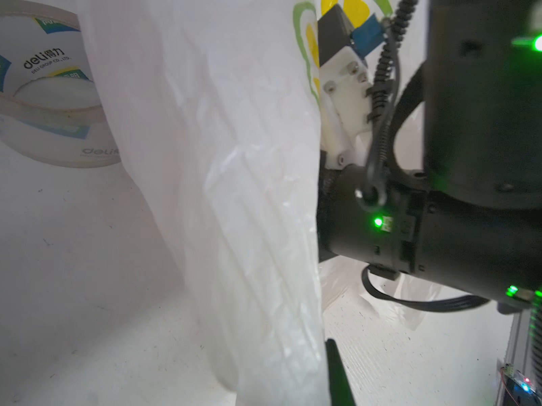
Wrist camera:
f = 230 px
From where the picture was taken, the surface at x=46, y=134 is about 188 millimeters away.
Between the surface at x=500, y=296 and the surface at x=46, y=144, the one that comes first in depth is the surface at x=500, y=296.
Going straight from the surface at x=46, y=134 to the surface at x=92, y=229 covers 67 millimeters.
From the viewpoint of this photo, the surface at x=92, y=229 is 207 millimeters away.
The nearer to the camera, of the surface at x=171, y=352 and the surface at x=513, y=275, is the surface at x=513, y=275.
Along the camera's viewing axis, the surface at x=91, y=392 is 167 millimeters out.
